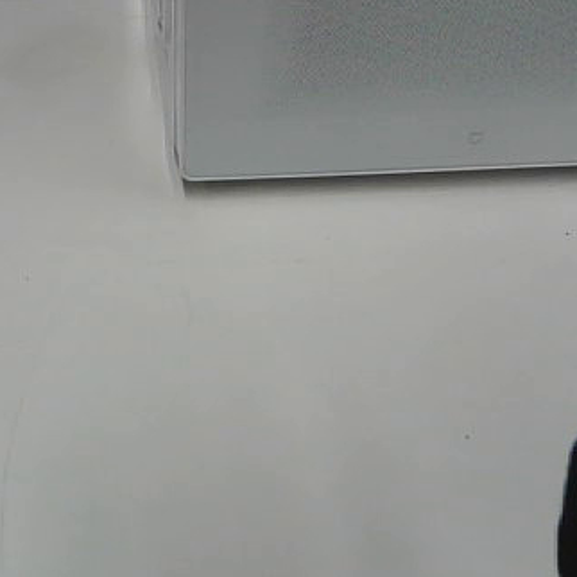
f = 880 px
How far in the gripper's pointing direction does the microwave seen at (328, 49) lie beyond the fingertips? Report lengths in mm.
Answer:
About 398 millimetres
In the tool frame, what's the up-or-down component of the offset to the microwave seen at (328, 49) from the tool axis? Report lengths in mm.
Answer:
Up by 37 millimetres
The microwave seen at (328, 49), relative to the gripper: left side or right side?
Answer:
Right
